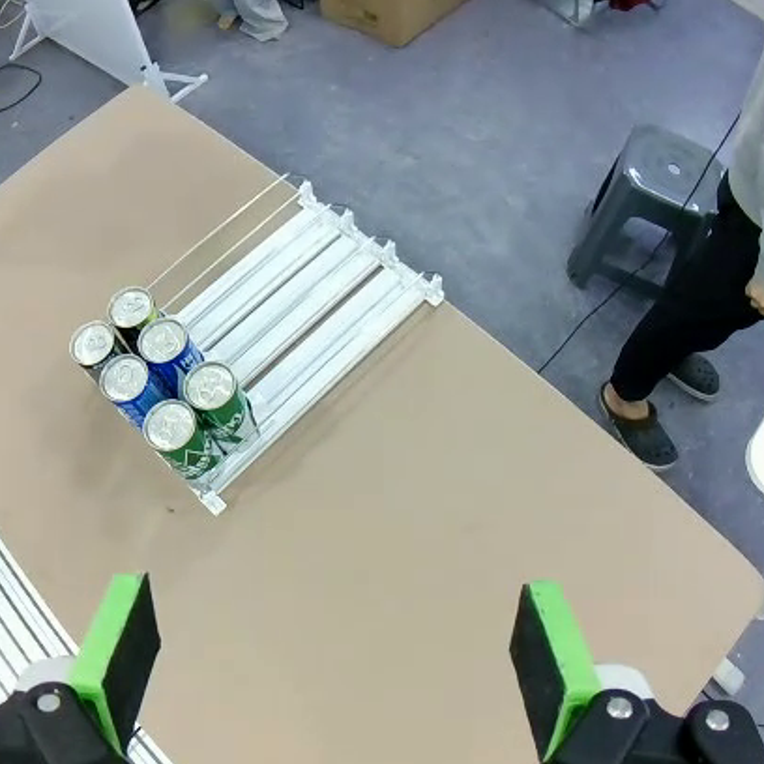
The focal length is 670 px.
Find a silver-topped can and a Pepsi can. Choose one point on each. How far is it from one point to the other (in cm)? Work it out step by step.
Silver-topped can: pixel (176, 435), depth ≈ 62.4 cm
Pepsi can: pixel (130, 384), depth ≈ 64.9 cm
Difference across the image ≈ 7.2 cm
Depth difference = 64.9 − 62.4 = 2.5 cm
Total distance = √(difference across the image² + depth difference²) = √(7.2² + 2.5²) = 7.6 cm
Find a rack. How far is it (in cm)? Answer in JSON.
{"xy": [309, 304], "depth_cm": 82.0}
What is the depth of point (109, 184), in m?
0.94
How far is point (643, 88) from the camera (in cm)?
208.9
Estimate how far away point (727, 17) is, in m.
2.27
